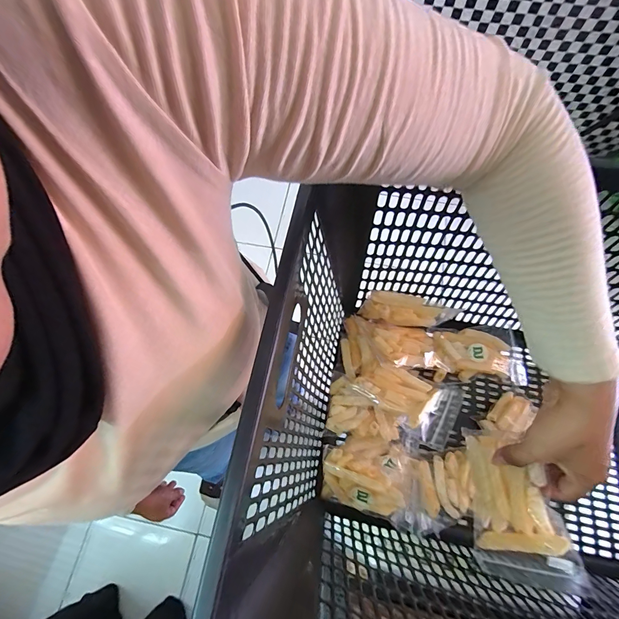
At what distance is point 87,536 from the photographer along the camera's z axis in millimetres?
1184

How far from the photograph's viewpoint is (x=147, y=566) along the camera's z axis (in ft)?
3.82

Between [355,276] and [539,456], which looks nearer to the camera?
[539,456]

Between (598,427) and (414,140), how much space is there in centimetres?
27.0

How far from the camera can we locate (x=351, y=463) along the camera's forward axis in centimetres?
43.5

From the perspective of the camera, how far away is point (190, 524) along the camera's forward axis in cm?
118.2

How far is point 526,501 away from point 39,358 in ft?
1.34

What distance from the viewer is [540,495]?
1.030ft

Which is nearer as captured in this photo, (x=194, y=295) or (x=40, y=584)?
(x=194, y=295)

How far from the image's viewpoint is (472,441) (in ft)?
1.26

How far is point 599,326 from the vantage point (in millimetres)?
240

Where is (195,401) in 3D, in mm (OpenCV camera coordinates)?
(-90, 73, 260)

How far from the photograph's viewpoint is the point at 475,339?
20.52 inches

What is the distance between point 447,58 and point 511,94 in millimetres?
64

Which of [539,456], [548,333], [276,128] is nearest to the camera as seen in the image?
[276,128]

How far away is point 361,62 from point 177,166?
9.8 centimetres

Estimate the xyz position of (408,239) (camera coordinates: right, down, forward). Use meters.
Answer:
(0.127, -0.089, 0.418)

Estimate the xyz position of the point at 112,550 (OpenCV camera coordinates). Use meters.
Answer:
(-0.706, 0.865, 1.176)

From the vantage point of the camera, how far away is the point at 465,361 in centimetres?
50.9

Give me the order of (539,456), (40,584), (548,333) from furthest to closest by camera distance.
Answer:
(40,584)
(539,456)
(548,333)

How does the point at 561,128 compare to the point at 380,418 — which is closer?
the point at 561,128

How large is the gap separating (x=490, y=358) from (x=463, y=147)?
38.7 cm

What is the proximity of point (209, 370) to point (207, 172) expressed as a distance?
14.7 cm
